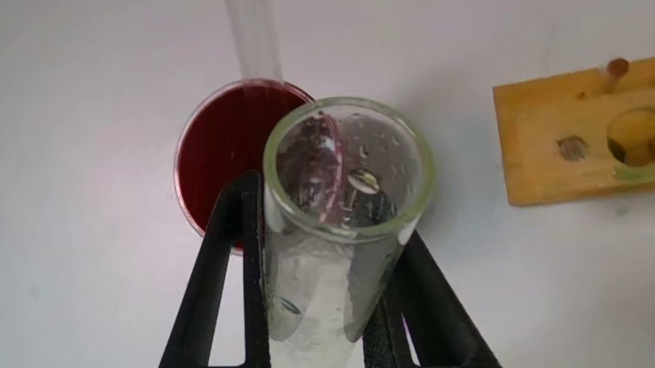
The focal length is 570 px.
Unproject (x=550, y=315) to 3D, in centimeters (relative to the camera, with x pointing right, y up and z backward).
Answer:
(11.5, -7.0, -30.9)

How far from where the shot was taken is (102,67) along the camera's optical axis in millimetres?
403

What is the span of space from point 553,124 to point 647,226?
10.9cm

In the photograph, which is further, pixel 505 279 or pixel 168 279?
pixel 168 279

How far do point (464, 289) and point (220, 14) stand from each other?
0.235 m

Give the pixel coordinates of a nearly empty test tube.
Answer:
[328, 270]

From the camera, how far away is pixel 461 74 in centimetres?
33.7

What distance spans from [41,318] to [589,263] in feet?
1.183

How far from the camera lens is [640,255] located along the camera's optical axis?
0.302 metres

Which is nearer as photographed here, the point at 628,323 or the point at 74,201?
the point at 628,323

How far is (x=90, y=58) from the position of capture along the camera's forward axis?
407mm

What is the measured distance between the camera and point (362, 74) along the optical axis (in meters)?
0.351

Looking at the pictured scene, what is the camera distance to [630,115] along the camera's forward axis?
0.229m

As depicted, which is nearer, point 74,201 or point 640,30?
point 640,30

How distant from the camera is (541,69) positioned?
32.6cm

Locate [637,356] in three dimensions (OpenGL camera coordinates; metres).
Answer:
(0.153, -0.086, -0.297)

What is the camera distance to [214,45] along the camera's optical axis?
0.380 meters

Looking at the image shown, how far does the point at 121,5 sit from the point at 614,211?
34.4cm
